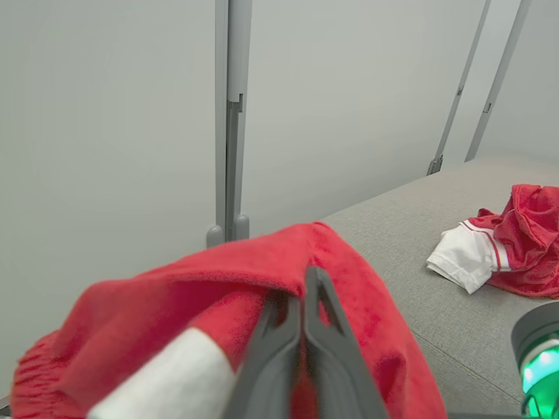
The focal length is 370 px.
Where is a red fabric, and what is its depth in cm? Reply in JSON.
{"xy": [534, 226], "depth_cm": 41.7}
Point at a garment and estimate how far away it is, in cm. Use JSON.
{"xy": [504, 249], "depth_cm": 45.1}
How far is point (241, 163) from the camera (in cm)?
76.2
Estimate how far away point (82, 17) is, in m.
0.443
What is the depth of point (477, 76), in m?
1.389
